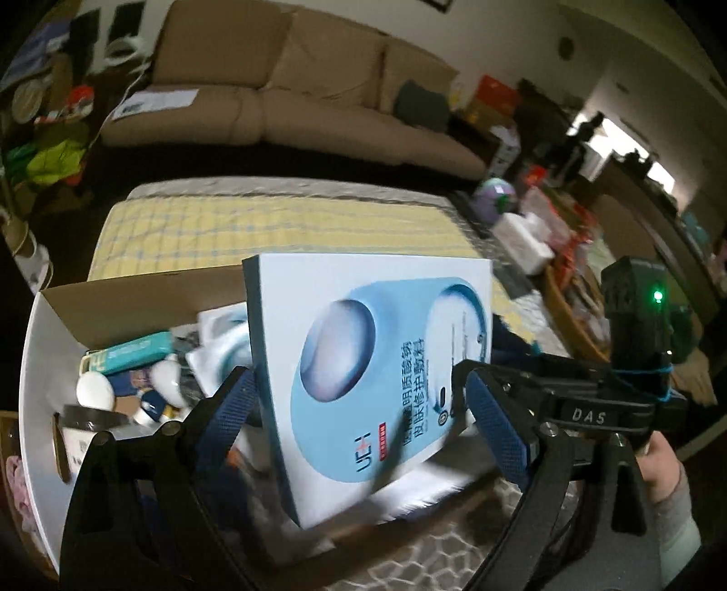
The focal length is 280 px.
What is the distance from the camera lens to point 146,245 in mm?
308

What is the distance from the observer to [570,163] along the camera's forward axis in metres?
2.182

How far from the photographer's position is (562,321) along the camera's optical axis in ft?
1.728

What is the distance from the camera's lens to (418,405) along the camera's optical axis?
0.134 meters

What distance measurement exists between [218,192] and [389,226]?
336 mm

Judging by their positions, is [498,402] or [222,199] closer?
[498,402]

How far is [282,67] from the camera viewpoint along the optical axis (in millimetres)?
965

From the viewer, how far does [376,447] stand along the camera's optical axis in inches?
4.44

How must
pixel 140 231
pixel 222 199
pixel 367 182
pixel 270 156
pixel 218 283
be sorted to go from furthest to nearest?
1. pixel 367 182
2. pixel 270 156
3. pixel 222 199
4. pixel 140 231
5. pixel 218 283

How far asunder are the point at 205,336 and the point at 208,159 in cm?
83.6

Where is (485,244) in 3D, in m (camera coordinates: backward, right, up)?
(-0.682, 0.331, 0.129)

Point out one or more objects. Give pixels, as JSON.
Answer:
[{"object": "open carton", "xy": [50, 346]}]

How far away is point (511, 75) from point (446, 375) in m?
2.827

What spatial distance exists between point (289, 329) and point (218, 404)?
1.48 inches

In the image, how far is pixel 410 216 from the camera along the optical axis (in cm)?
60.7

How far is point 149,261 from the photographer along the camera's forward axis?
0.974ft

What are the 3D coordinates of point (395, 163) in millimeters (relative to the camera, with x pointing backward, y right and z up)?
(-1120, 154, 562)

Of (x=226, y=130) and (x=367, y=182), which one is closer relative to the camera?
(x=226, y=130)
